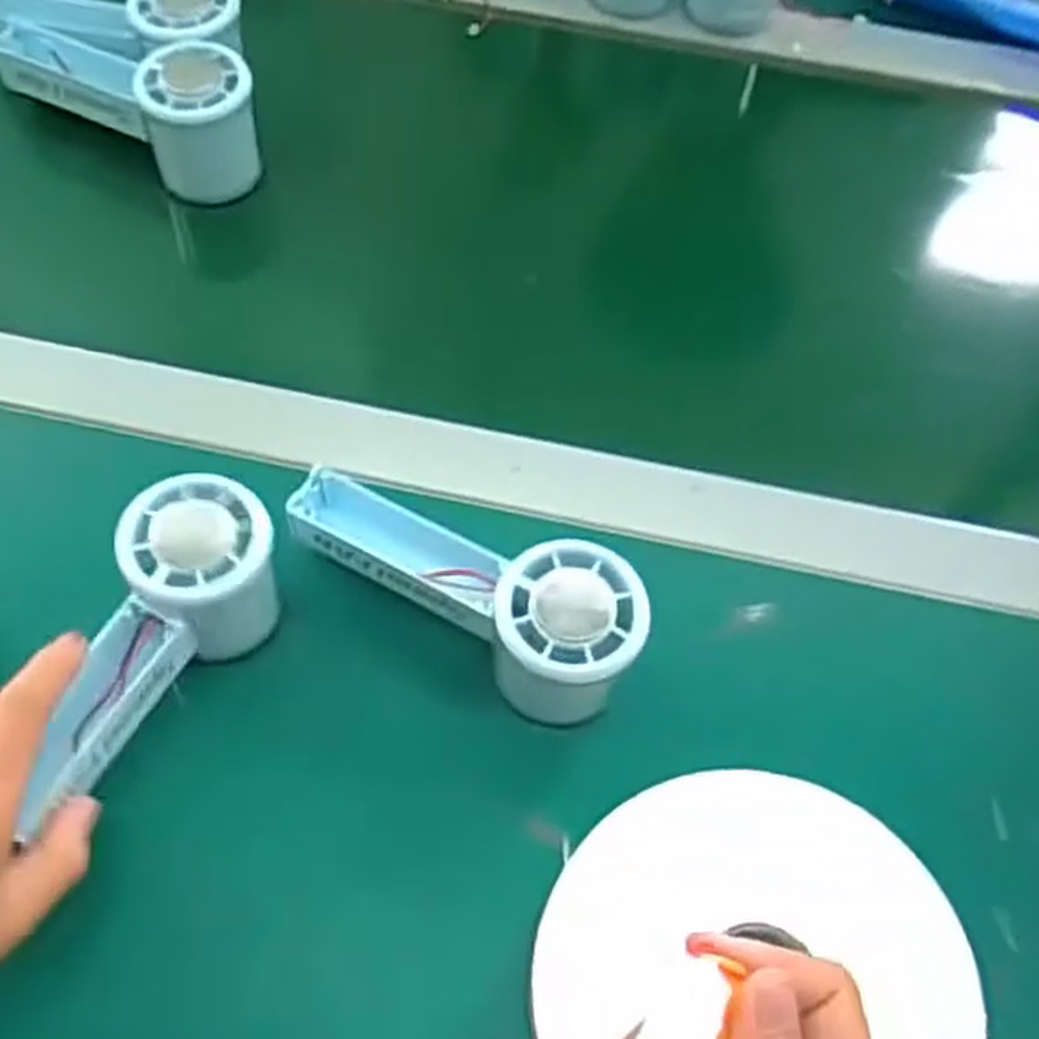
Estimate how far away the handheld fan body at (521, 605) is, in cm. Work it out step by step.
Opposite edges: (314, 469), (607, 700)
Actual span ~ 15.0 cm
Span in pixels = sqrt((607 - 314)**2 + (700 - 469)**2) = 373 px
Focal length ~ 1030 px
Depth = focal length * actual span / span in pixels = 1030 * 15.0 / 373 = 41.4 cm
